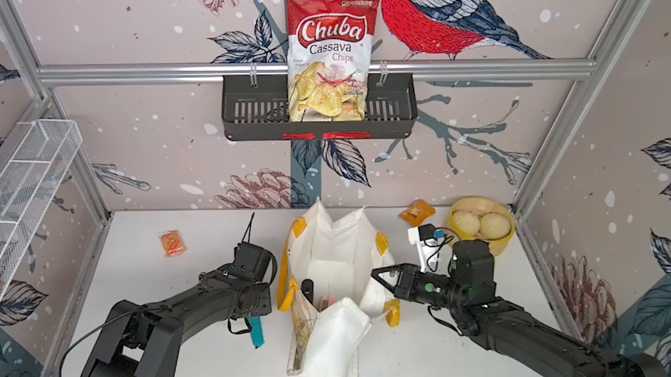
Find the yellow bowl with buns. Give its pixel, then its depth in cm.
(483, 220), 112.5 cm
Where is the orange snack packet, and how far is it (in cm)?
(172, 244), 113.7 cm
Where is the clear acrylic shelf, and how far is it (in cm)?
(35, 156), 91.0 cm
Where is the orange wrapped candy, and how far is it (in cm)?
(419, 211), 121.4 cm
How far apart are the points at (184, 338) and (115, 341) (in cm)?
8.6
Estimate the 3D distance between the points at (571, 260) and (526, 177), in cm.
25.9
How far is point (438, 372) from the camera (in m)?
0.929
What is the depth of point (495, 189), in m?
1.233
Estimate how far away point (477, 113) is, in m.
1.087
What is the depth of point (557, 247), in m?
1.130
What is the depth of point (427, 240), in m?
0.800
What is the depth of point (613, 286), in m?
0.940
